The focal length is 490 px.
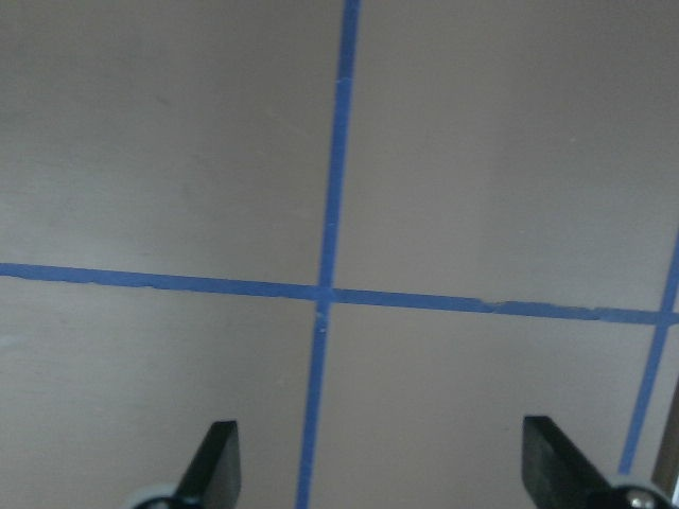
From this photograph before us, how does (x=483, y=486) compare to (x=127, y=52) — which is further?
(x=483, y=486)

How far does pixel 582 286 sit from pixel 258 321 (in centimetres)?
22.4

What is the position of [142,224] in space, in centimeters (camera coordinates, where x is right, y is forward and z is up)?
(-12.8, 31.7, 1.9)

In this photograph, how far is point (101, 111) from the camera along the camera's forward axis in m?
0.300

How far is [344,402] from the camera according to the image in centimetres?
35.2

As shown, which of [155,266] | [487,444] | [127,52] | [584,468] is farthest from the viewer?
[487,444]

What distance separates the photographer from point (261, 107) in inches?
11.94

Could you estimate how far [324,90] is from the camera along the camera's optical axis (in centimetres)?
30.3

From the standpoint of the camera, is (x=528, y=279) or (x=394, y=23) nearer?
(x=394, y=23)

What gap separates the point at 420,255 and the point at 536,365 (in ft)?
0.389

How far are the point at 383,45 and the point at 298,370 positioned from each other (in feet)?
0.721

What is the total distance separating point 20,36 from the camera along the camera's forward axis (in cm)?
28.9

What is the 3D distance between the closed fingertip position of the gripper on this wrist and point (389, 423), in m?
0.209

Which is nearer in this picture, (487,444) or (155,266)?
(155,266)

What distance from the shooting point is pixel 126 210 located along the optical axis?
31.4 centimetres

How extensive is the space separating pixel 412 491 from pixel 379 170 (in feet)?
0.790

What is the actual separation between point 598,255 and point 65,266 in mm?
355

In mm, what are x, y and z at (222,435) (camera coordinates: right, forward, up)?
(-33, 136, -50)

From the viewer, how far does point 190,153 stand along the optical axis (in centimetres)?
30.8

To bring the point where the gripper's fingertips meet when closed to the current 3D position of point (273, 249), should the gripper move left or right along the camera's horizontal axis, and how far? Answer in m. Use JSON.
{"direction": "left", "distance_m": 0.057}

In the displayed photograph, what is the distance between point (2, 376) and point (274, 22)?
297 mm

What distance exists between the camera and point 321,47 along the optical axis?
0.974 feet

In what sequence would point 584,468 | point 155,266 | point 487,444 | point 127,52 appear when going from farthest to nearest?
1. point 487,444
2. point 155,266
3. point 127,52
4. point 584,468

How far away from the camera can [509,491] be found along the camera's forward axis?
375mm

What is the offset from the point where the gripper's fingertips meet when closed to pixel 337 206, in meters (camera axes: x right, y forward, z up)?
(-0.014, 0.159, 0.089)

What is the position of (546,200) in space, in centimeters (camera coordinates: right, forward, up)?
(13.5, 32.4, 3.5)

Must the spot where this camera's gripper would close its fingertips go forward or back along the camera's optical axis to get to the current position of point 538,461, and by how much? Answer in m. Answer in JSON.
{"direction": "back", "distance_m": 0.025}
